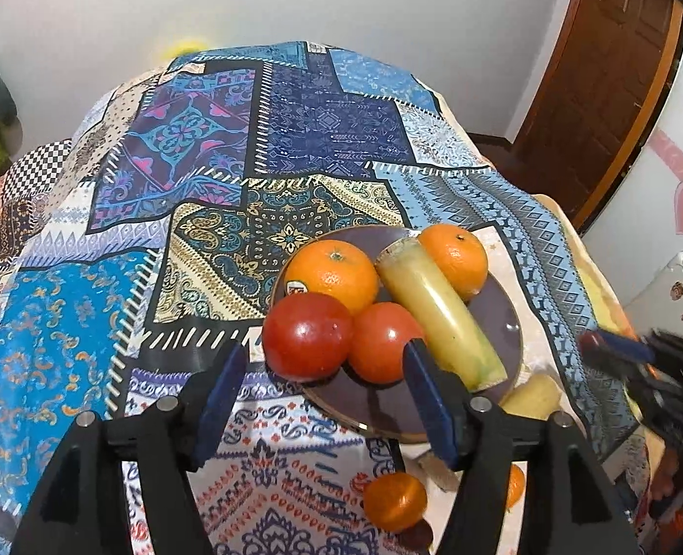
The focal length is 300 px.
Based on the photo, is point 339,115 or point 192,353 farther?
point 339,115

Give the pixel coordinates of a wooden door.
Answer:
(609, 73)

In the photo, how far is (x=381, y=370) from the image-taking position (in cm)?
16.2

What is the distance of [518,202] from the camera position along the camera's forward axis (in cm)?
30.6

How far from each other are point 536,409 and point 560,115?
214.6cm

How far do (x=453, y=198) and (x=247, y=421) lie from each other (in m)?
0.32

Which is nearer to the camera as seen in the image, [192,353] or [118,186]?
[192,353]

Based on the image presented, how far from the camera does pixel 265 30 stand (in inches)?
34.88

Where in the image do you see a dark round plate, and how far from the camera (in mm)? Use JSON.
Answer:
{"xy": [501, 314], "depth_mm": 226}

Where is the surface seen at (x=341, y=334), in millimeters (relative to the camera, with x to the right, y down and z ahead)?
(0, 28, 148)

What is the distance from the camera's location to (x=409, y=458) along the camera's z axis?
0.519ft

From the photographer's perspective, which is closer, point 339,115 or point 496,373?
point 496,373

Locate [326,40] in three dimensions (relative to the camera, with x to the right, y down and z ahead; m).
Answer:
(-0.049, -1.026, 1.015)

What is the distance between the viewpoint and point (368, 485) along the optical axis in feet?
0.44

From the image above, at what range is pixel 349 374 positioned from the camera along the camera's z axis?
0.19 metres

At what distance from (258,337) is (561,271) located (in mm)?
300

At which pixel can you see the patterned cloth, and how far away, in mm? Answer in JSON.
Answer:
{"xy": [207, 225], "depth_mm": 244}

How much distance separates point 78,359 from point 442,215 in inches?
14.30

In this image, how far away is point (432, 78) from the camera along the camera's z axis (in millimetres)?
1342

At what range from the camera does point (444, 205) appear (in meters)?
0.32
